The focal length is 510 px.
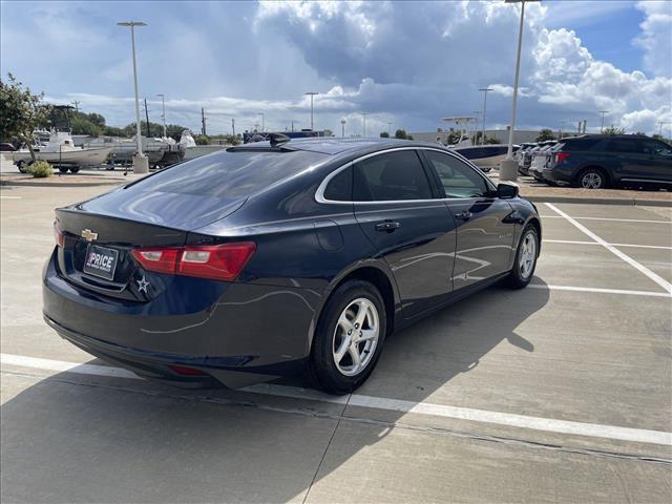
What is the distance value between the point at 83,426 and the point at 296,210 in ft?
5.84

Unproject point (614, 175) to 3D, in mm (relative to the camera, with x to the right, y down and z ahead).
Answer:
(8253, -2254, 15188)

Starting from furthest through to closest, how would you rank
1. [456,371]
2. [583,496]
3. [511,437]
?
[456,371], [511,437], [583,496]

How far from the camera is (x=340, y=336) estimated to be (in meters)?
3.19

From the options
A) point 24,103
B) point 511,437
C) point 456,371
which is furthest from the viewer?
point 24,103

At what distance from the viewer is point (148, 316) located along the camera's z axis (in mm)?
2592

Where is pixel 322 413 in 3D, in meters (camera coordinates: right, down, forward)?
(-0.08, 0.98, 3.11)

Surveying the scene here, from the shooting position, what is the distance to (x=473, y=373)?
11.8ft

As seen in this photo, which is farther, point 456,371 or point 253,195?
point 456,371

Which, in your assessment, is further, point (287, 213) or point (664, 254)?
point (664, 254)

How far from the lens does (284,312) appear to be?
274 cm

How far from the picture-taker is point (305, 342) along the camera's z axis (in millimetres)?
2873

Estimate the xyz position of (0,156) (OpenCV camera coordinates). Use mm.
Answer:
(-33084, -9371, 50594)

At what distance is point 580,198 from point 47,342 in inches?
503

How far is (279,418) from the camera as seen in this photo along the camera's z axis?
3.06 meters

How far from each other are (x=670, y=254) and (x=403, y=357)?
220 inches

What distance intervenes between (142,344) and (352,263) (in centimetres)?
125

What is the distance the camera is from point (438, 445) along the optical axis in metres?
2.78

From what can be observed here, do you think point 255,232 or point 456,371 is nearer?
point 255,232

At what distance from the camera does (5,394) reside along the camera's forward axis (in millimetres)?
3387

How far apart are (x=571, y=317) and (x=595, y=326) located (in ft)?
0.82

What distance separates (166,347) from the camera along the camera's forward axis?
2588 millimetres

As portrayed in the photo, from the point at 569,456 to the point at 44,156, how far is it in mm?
32010
